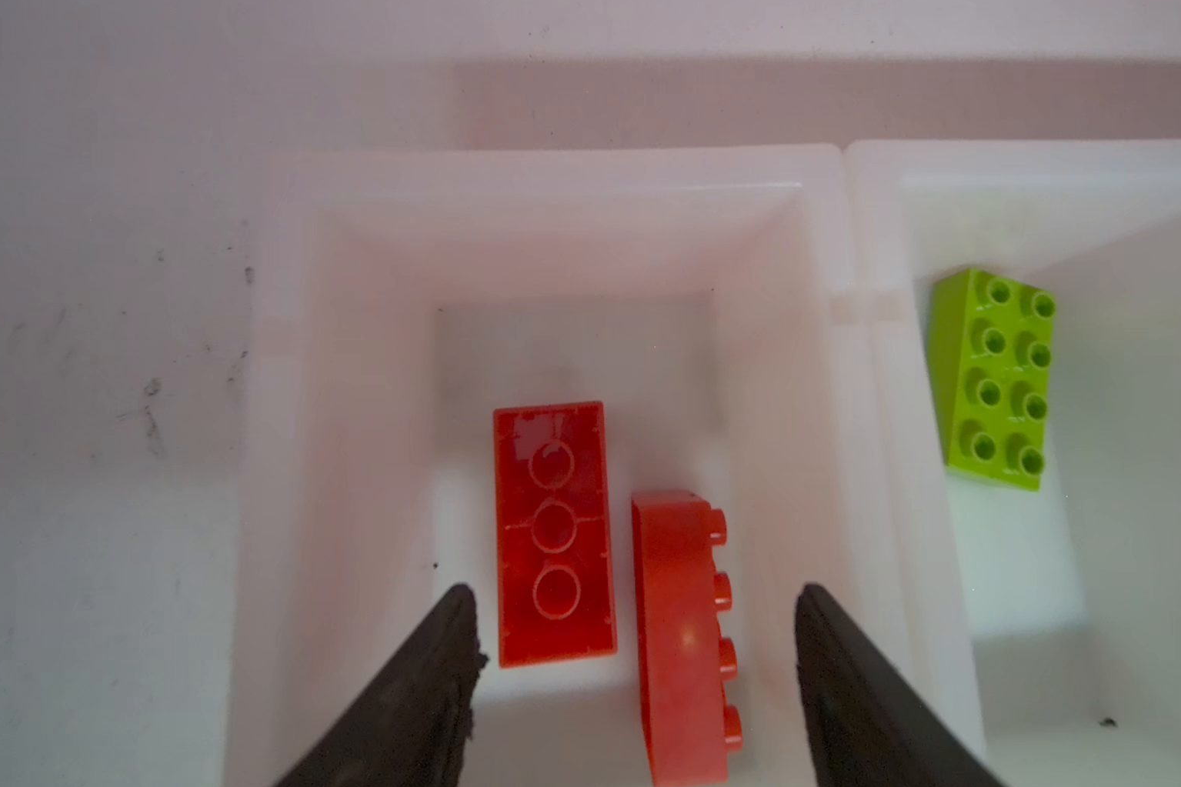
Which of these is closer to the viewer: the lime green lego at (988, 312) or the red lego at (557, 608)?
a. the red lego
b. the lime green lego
a.
